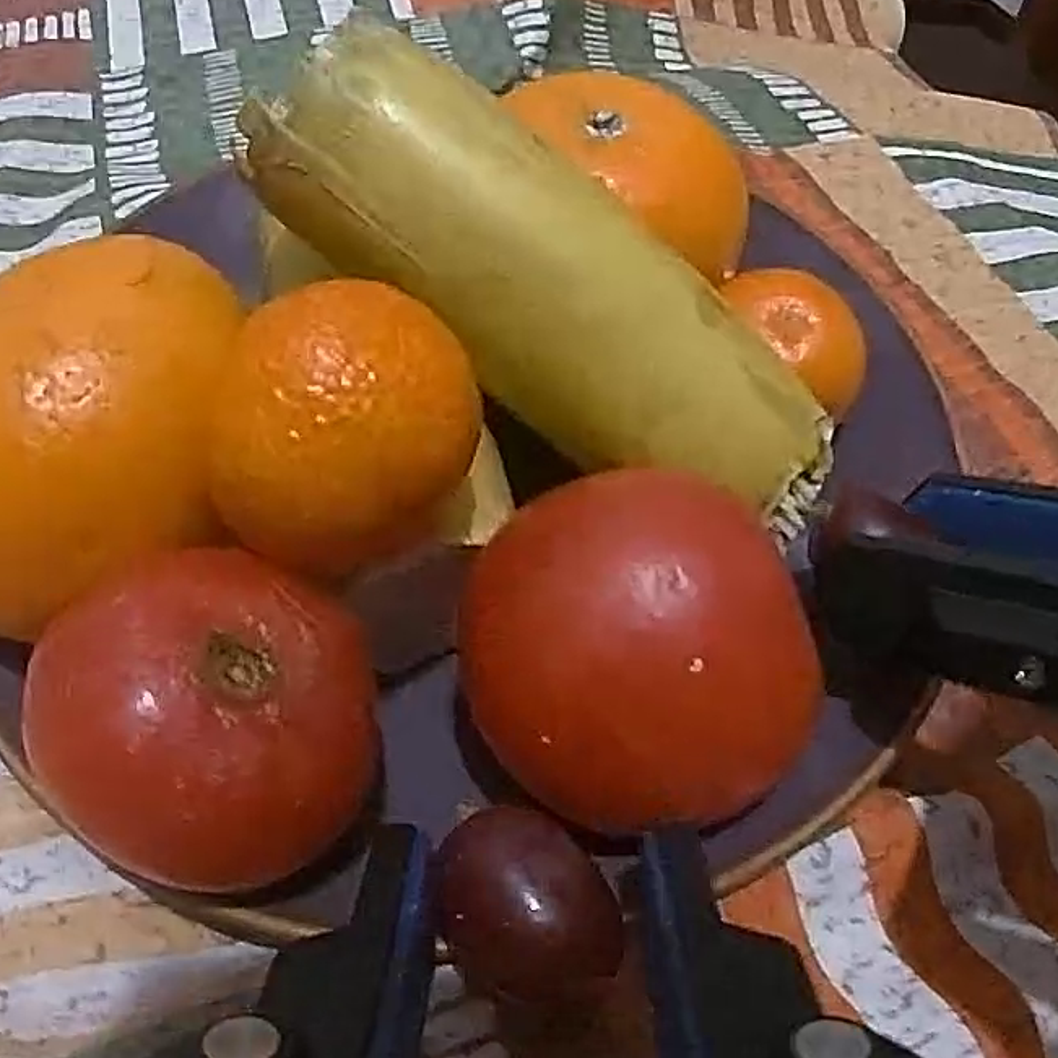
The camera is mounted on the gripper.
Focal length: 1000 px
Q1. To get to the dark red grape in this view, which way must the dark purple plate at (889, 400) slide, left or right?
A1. Left.

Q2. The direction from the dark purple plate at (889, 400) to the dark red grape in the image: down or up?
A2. Down.

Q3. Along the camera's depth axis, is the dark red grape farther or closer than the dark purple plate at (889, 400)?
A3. Closer.

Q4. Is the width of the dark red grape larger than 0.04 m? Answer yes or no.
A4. No.

